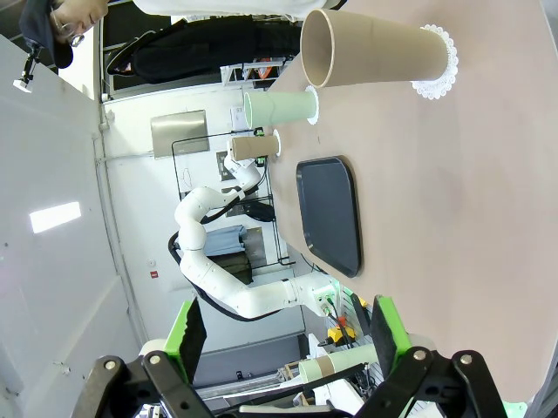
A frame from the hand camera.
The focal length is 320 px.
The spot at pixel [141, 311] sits 4.4 m from the camera.
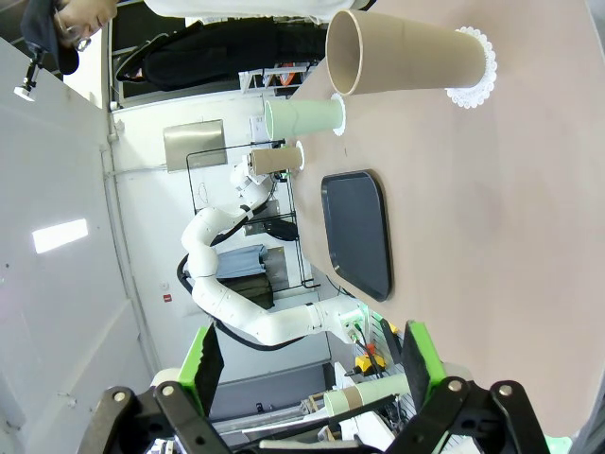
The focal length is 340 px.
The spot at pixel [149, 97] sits 4.1 m from the camera.
